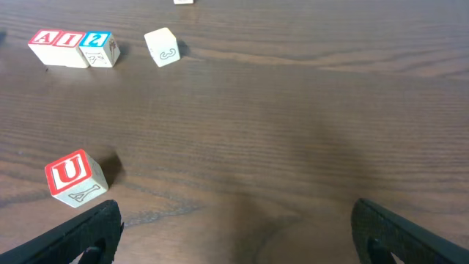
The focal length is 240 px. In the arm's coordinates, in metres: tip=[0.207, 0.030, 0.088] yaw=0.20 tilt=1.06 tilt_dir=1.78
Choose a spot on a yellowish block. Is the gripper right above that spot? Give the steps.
Yellowish block: at (162, 46)
Where the gripper would land: (234, 257)
Gap right in the image: about -0.084 m
Gap up in the image: about 0.213 m
Image right, in the arm's axes = (cos(yaw), sin(yaw)) = (cos(0.20), sin(0.20)) = (0.980, 0.199)
Image up, in the arm's axes = (-sin(yaw), cos(yaw)) = (-0.199, 0.980)
Move = gap right * image right + gap up * image up = -0.084 * (0.980, 0.199) + 0.213 * (-0.199, 0.980) = (-0.125, 0.192) m
Goal = tip + move = (0.207, 0.030) + (-0.125, 0.192) = (0.082, 0.222) m
Length of the move = sqrt((-0.125)^2 + 0.192^2) = 0.229 m
Lined up (within 0.02 m)? 0.229 >= 0.02, so no
